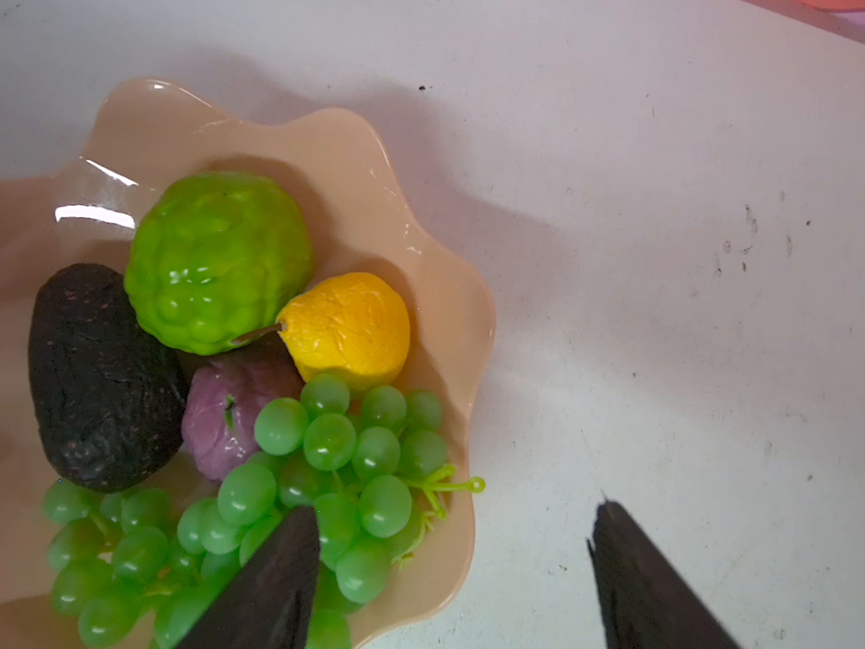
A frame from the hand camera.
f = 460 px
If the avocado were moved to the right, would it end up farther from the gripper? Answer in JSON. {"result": false}
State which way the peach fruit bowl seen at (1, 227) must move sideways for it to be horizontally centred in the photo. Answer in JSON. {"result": "right"}
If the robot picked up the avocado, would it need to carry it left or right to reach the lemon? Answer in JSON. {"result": "right"}
